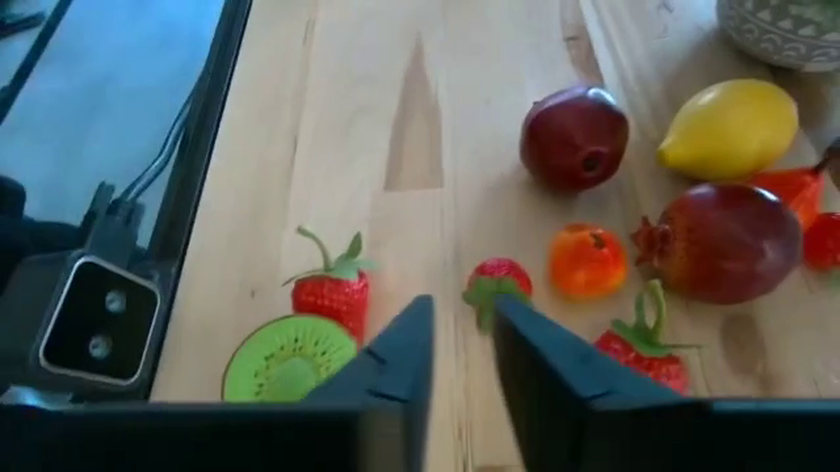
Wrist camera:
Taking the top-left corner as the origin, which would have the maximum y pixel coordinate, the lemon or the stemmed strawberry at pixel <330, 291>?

the stemmed strawberry

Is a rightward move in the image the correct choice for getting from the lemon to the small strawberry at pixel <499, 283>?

no

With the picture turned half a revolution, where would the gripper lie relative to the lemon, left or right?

right

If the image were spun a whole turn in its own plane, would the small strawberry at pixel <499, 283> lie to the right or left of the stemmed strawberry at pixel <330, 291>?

right

